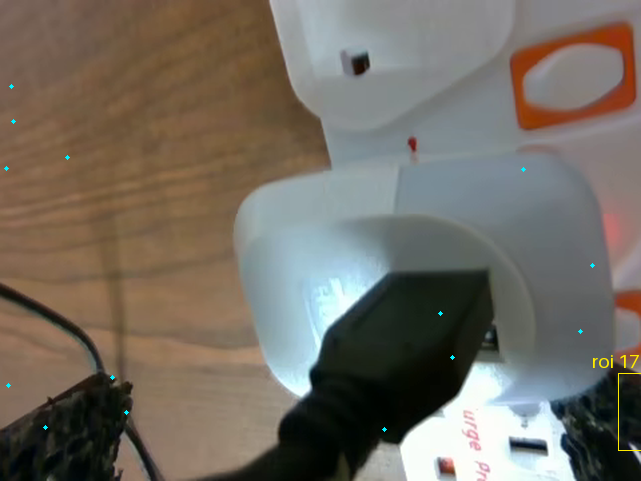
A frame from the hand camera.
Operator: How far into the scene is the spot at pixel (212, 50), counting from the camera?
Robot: 13.9 cm
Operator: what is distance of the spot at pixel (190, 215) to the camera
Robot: 16.7 cm
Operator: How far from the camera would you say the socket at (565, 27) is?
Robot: 7.9 cm
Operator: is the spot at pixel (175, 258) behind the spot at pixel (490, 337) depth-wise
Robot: yep
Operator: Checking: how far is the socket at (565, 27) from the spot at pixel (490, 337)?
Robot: 5.8 cm
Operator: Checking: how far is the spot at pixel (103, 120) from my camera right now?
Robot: 16.9 cm
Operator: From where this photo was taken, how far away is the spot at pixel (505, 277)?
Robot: 6.3 cm
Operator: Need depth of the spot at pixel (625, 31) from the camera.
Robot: 7.8 cm
